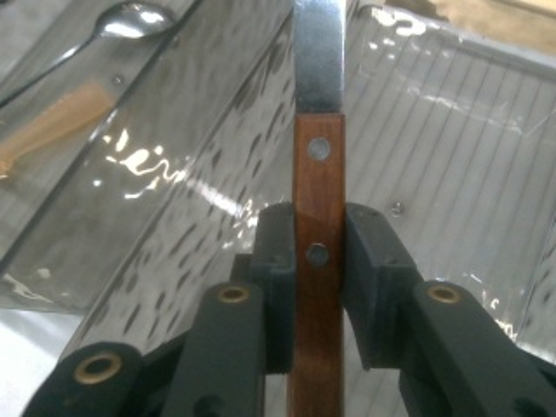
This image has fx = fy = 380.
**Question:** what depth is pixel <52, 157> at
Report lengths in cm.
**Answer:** 22.9 centimetres

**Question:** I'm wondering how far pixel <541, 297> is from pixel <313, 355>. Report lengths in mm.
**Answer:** 142 millimetres

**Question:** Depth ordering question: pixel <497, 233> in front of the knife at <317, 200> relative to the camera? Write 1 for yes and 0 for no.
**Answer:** 0

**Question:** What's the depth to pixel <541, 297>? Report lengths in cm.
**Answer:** 17.2 centimetres

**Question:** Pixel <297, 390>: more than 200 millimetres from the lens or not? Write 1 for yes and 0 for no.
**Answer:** 0

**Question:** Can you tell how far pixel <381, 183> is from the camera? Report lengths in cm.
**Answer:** 20.9 centimetres

